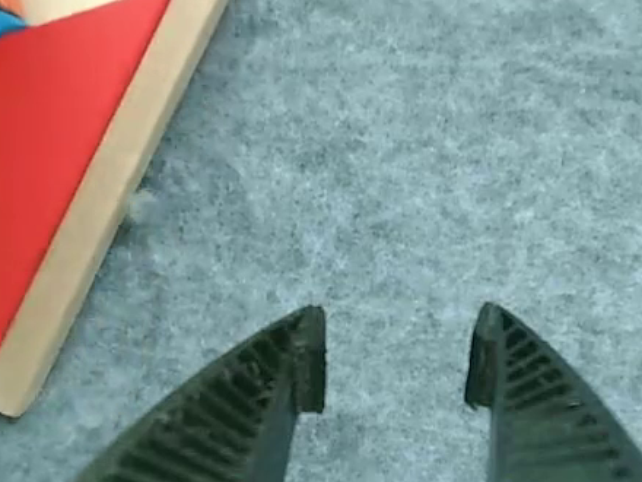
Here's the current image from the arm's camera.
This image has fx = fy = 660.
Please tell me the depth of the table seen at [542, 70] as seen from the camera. 15.9 cm or so.
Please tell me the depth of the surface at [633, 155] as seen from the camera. 15.6 cm or so.
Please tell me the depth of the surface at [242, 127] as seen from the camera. 16.4 cm or so.
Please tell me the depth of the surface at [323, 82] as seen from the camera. 16.3 cm or so.
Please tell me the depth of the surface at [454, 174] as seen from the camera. 15.9 cm or so.
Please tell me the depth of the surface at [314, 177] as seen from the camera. 16.1 cm or so.
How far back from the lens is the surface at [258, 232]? Maybe 16.1 cm.
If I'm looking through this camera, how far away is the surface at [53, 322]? I'd estimate 15.5 cm.
